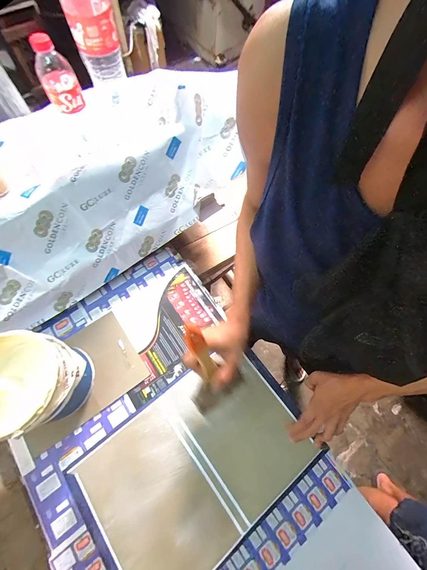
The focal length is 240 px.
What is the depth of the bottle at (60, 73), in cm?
43.6
